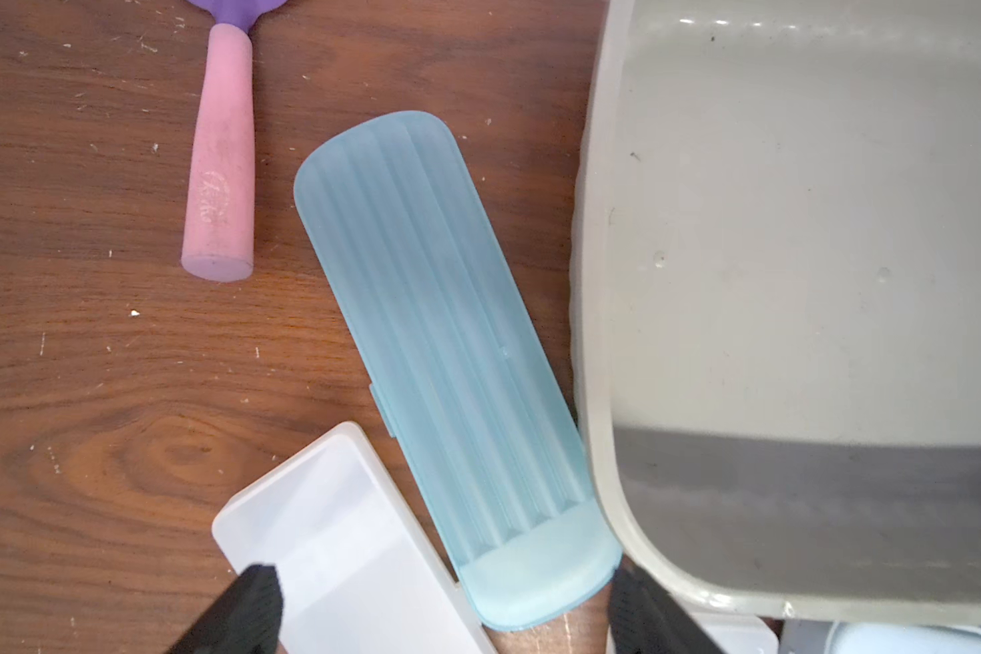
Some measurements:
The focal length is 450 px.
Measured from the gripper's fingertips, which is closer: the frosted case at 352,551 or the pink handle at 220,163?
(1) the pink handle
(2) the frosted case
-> 2
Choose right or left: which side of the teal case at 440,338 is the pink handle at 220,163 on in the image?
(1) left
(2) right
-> 1
